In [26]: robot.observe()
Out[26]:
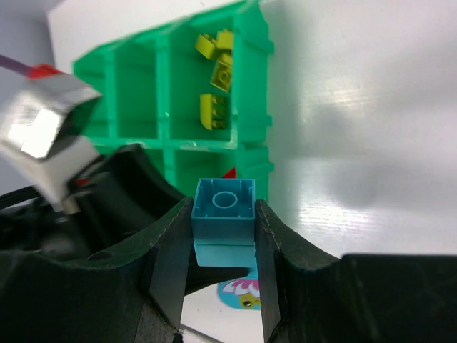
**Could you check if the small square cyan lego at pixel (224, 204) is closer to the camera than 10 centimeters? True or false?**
False.

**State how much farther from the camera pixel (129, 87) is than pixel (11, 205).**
23.4 centimeters.

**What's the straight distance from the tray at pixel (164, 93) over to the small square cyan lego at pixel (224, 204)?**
25.0 centimeters.

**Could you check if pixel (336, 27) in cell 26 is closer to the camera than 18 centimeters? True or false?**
False.

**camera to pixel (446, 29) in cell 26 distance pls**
25.0 centimeters.

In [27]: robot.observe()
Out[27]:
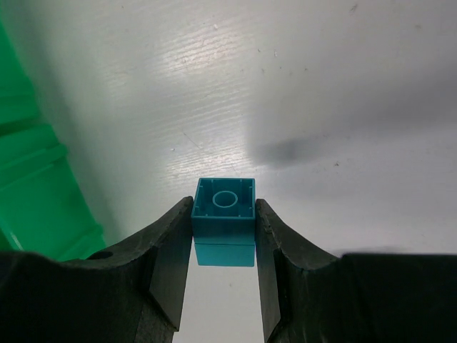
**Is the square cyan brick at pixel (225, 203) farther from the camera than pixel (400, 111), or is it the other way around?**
Pixel (400, 111).

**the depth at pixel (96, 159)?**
26.1 centimeters.

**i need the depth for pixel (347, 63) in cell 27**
17.7 centimeters.

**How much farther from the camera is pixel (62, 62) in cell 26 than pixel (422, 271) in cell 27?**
64.0 centimeters.

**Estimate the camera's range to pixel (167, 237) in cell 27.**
9.1 centimeters.

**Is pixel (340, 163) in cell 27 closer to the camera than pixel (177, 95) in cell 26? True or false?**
True.

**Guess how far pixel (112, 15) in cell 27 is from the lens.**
20.3 centimeters.

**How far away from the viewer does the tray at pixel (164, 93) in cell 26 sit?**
35.9 centimeters.

